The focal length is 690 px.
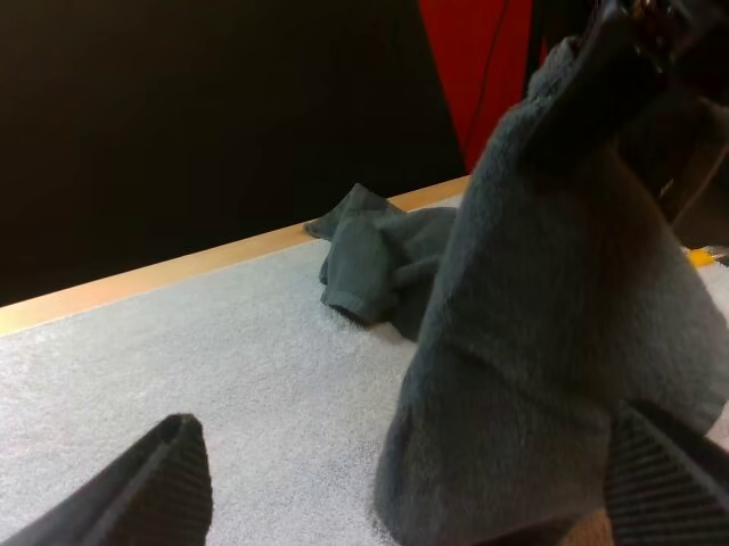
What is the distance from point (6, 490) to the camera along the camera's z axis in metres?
0.483

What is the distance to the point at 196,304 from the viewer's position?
68.8 centimetres

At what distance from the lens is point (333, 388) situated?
57.3 cm

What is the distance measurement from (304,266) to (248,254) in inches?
2.82

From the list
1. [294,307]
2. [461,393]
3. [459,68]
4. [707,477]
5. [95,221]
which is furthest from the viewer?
[459,68]

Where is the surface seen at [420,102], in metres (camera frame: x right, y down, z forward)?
(0.059, -0.260, 0.988)

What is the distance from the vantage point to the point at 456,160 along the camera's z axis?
105.1cm

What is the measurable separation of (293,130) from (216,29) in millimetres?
161

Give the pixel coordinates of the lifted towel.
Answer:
(547, 340)

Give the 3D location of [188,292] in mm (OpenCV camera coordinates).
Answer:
(-193, 7, 705)

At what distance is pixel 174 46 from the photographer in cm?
81.9

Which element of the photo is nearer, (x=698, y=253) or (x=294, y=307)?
(x=294, y=307)

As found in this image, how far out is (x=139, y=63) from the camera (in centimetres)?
81.3

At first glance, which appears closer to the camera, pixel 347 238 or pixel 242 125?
pixel 347 238

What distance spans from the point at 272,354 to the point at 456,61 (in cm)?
60.1

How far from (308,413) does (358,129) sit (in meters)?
0.530

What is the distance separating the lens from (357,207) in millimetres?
815

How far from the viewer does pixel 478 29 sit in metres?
1.007
